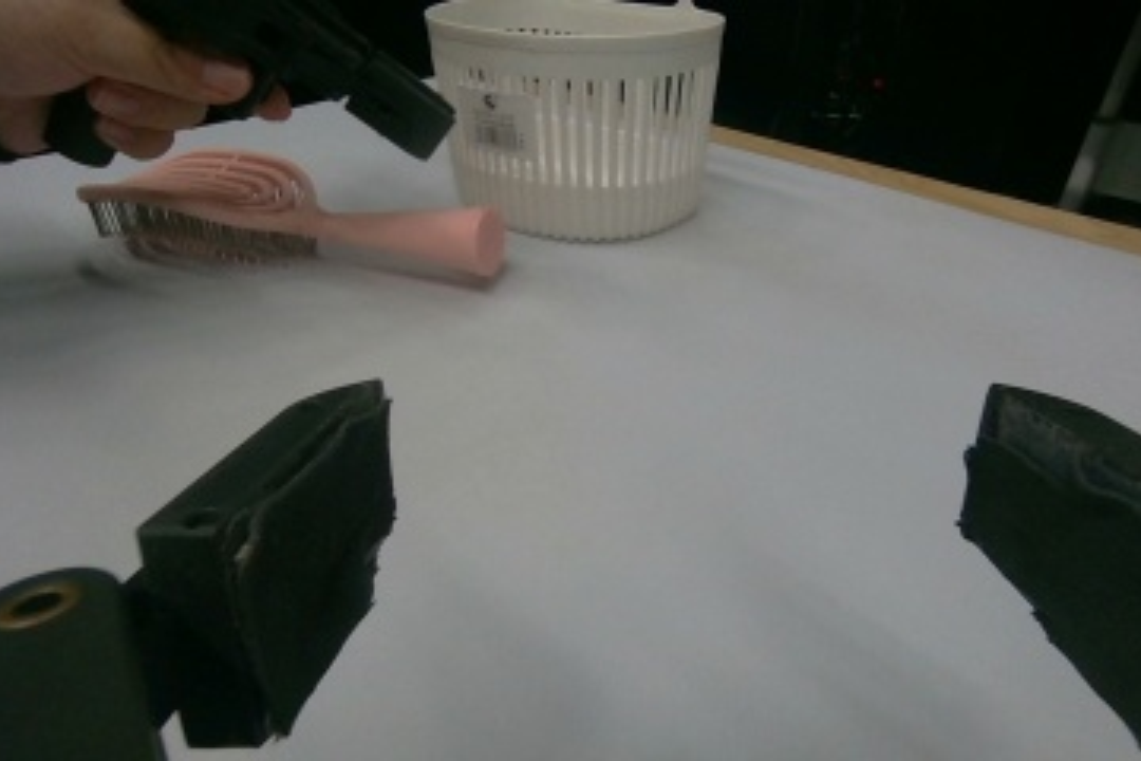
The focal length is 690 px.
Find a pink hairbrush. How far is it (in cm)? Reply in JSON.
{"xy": [296, 223], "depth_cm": 32.8}
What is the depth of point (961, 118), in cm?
159.7
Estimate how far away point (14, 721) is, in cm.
4.6
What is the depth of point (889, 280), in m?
0.333
